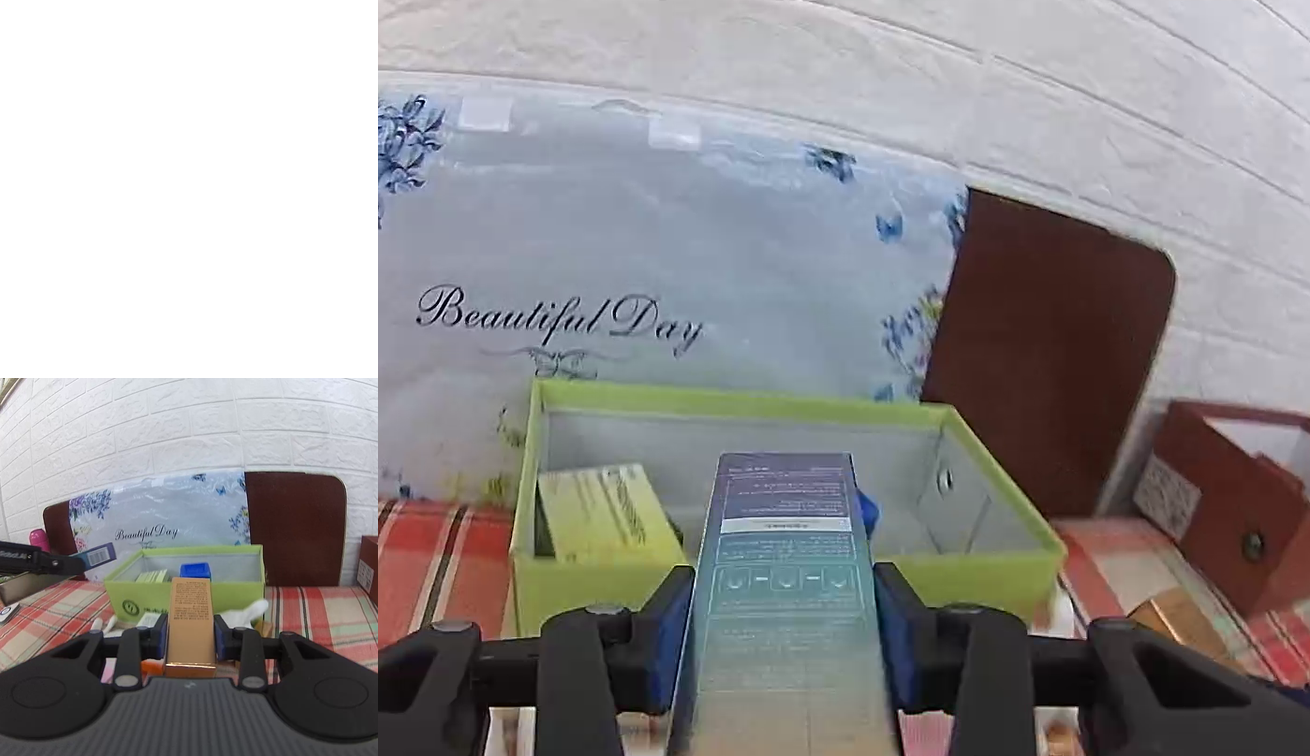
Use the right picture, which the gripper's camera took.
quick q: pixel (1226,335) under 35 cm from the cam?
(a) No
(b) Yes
a
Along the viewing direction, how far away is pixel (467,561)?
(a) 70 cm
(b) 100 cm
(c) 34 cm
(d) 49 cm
c
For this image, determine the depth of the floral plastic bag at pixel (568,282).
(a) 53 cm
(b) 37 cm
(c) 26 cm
b
